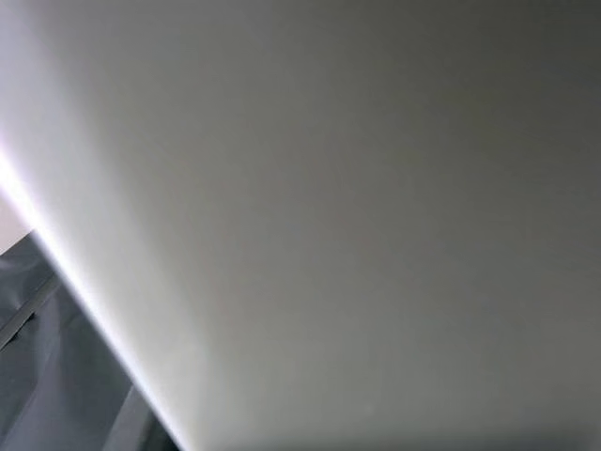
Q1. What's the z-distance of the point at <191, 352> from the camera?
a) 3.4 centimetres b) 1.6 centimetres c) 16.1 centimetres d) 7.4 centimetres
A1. d)

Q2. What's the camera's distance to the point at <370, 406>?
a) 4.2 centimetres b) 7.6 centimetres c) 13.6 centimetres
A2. b)

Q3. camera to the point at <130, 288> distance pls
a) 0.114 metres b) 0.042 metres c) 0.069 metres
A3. c)

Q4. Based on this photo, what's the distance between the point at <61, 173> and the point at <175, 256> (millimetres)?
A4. 23 millimetres

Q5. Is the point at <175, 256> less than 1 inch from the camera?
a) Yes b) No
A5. b)

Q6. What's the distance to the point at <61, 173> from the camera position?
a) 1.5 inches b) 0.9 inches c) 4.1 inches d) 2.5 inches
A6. d)

